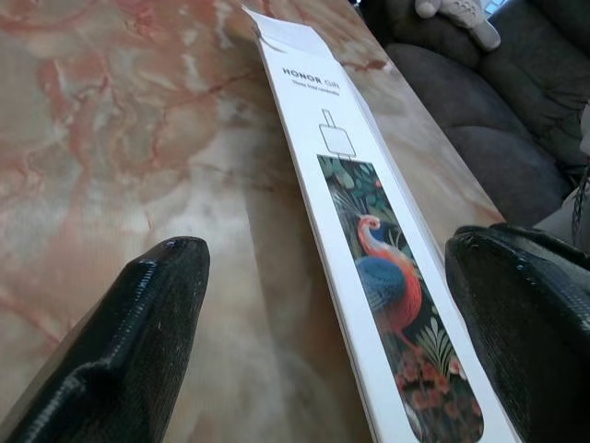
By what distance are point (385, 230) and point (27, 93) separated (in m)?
0.186

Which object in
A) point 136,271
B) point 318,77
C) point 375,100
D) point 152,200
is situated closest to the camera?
point 136,271

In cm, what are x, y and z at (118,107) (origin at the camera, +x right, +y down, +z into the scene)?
(-9.7, -6.0, 20.0)

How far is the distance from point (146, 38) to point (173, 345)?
9.47 inches

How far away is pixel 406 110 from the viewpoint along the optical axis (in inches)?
13.99

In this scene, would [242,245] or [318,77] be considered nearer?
[242,245]

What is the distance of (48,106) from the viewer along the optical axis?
0.182 metres

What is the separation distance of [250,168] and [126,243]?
81mm

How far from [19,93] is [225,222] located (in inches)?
4.60

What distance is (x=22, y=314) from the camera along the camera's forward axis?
12.3 cm

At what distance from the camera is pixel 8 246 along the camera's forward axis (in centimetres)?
13.4

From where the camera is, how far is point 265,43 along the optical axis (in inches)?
9.32

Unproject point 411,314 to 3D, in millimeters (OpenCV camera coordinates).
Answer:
(46, 39, 154)

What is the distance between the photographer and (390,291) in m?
0.157

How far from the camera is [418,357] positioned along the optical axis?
0.466ft

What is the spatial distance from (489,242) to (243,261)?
110mm

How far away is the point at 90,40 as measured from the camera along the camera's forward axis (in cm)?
22.6

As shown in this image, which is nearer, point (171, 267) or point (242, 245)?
point (171, 267)

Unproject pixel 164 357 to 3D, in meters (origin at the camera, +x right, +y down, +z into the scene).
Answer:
(-0.026, 0.026, 0.071)

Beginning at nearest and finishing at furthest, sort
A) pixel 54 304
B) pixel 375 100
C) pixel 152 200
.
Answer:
pixel 54 304 → pixel 152 200 → pixel 375 100

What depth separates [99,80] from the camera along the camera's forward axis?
0.680 ft

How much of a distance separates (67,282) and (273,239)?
88 millimetres

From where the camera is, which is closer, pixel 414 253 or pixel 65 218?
pixel 65 218
